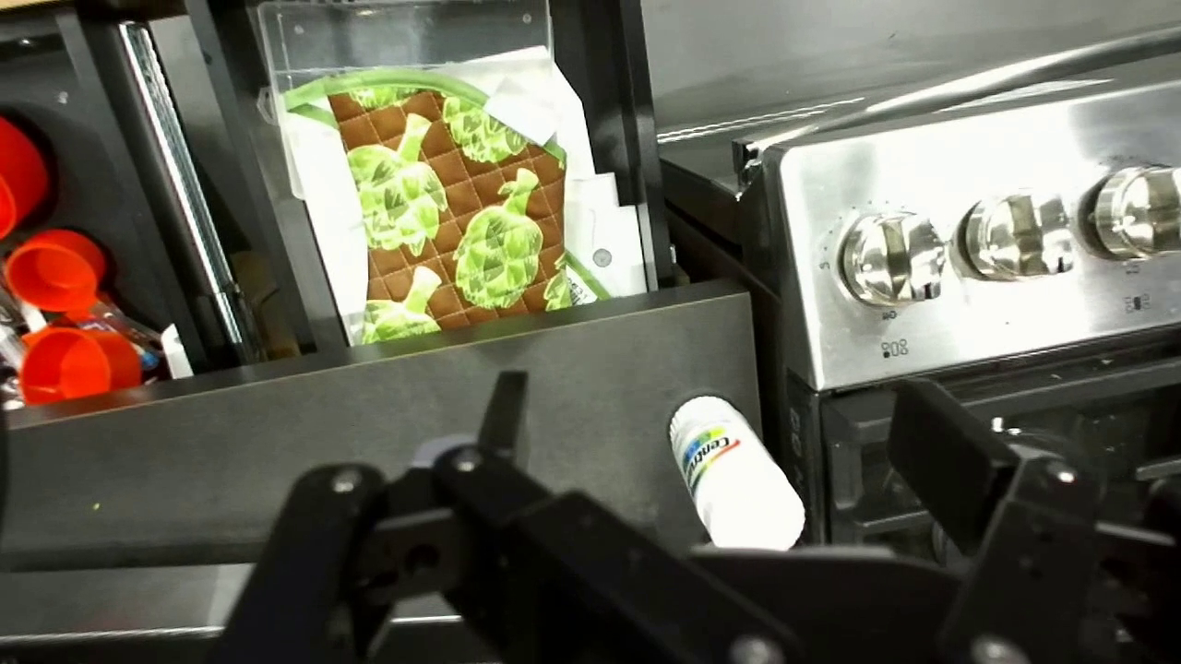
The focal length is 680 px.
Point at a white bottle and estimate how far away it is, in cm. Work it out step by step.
Location: (738, 475)
Endpoints: (691, 498), (771, 458)
Span in pixels = √((771 − 691)² + (498 − 458)²) = 89 px
Physical span ≈ 4.9 cm
Distance from the camera = focal length × physical span / span in pixels = 680 × 4.9 / 89 = 37.4 cm
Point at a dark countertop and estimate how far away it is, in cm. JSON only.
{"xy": [600, 397], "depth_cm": 43.8}
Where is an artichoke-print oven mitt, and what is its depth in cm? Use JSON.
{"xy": [452, 212], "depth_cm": 46.1}
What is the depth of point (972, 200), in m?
0.360
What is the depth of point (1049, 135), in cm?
35.8
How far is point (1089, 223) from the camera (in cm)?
36.6
